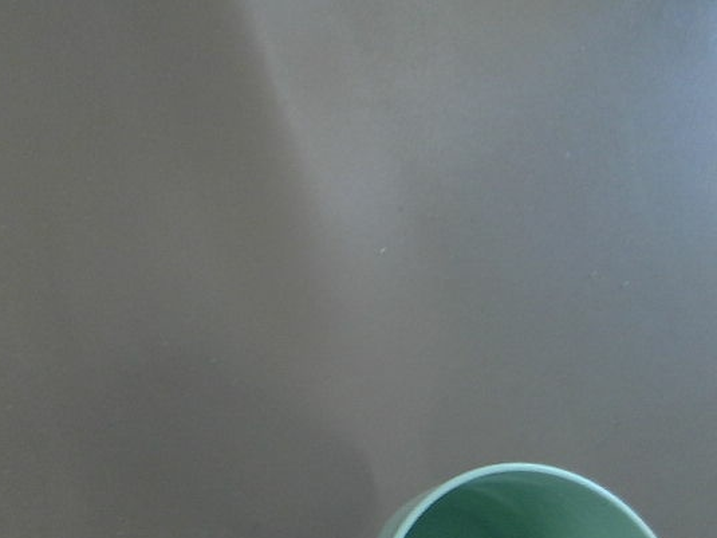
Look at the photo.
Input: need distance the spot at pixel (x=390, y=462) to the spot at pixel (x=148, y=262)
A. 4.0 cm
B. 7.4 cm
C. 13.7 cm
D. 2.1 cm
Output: C
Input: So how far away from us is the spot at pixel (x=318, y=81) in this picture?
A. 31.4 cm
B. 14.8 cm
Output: A
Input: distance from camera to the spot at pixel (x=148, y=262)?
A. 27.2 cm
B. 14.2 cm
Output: A
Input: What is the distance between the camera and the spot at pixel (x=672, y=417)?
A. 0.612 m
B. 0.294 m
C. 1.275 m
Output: B
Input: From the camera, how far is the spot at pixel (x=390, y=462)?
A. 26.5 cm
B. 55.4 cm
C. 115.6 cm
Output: A
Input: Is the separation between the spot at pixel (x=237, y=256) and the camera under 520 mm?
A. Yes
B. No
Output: A
